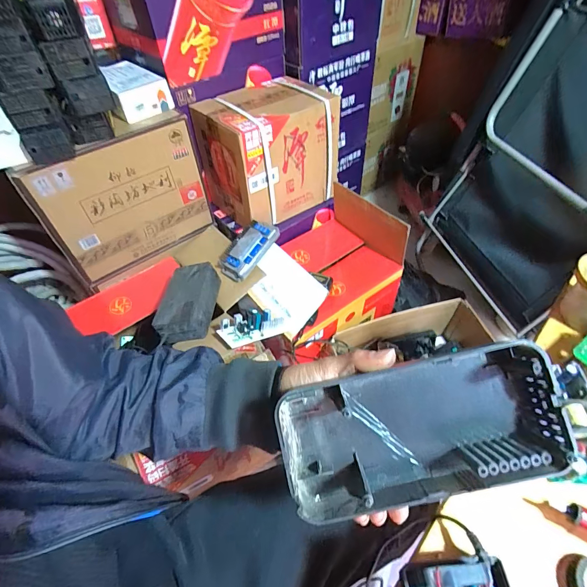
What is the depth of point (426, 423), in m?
0.254
